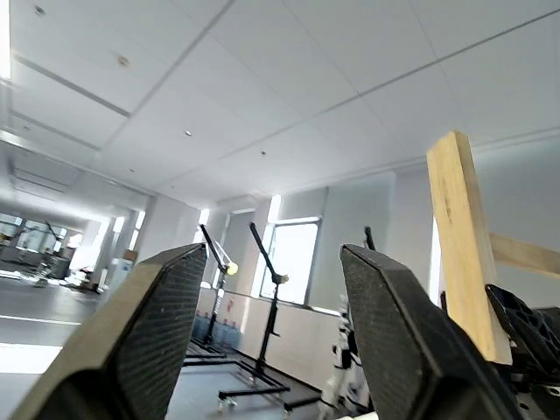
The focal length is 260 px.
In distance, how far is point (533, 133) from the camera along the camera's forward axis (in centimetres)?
202.2

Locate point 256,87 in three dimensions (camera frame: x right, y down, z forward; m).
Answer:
(-0.190, -1.174, 2.196)

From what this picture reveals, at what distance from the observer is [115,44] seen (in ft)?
6.794

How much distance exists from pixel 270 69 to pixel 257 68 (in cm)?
10.3

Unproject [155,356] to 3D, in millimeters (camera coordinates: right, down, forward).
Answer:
(-30, 31, 65)

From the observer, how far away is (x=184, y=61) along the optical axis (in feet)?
6.916

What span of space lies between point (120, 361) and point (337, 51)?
6.937 feet

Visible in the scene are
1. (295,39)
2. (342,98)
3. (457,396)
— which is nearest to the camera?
(457,396)

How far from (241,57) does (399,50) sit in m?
1.073

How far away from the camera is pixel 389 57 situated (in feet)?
5.619

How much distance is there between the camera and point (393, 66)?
1776 mm

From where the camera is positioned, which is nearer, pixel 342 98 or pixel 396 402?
pixel 396 402

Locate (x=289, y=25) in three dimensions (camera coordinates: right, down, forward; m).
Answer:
(0.059, -1.267, 1.659)

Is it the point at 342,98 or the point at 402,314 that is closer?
the point at 402,314

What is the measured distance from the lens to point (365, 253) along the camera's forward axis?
83 millimetres

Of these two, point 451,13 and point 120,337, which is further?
point 451,13

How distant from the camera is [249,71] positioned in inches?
81.10

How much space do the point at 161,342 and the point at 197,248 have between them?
0.032 metres

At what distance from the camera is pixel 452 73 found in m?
1.729

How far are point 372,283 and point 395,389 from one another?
0.025 meters

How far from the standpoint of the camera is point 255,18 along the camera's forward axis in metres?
1.660

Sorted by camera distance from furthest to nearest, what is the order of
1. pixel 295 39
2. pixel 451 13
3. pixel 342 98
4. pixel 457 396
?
pixel 342 98 → pixel 295 39 → pixel 451 13 → pixel 457 396
